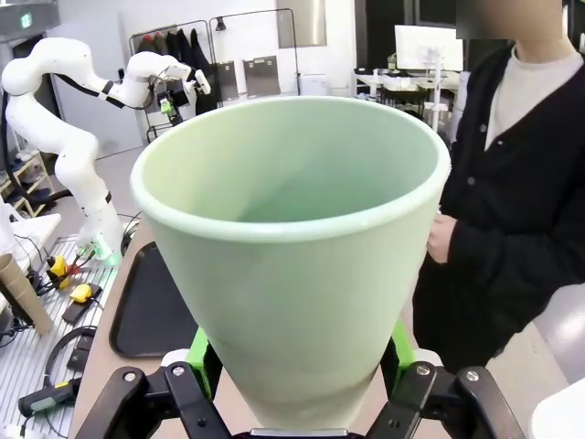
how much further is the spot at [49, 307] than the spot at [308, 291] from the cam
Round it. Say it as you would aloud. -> Twenty-nine inches
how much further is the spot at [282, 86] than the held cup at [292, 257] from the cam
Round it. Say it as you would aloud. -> One hundred fifty-nine inches
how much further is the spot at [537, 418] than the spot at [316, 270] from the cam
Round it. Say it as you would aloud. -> Eleven inches
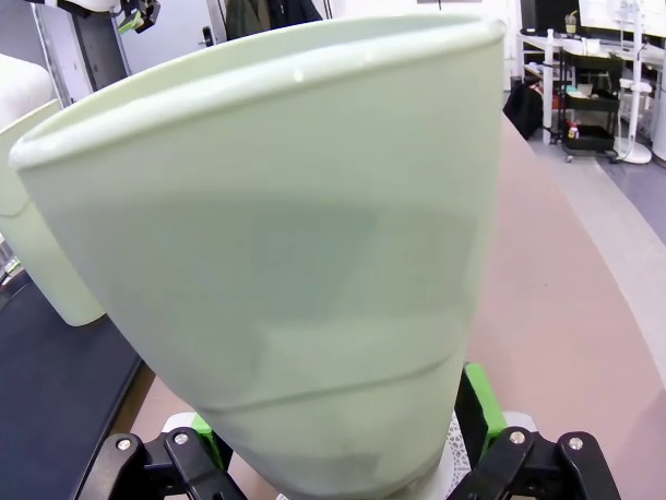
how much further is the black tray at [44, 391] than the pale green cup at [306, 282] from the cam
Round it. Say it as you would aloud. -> Six inches
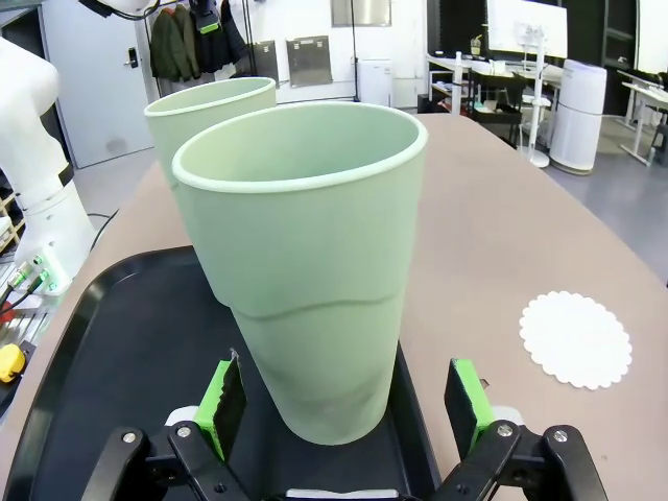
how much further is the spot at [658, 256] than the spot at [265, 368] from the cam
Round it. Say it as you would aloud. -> Fifty-nine inches
